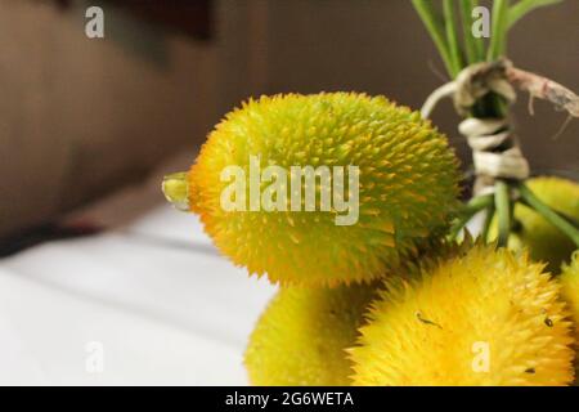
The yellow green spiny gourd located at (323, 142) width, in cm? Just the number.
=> 4.0
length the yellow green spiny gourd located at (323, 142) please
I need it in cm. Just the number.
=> 6.2
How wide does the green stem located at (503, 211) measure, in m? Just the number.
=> 0.003
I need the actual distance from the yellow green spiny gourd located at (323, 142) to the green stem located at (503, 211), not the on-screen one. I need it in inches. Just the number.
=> 2.1
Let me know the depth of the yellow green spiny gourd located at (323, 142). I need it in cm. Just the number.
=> 23.0
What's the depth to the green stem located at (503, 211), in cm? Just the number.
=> 25.9
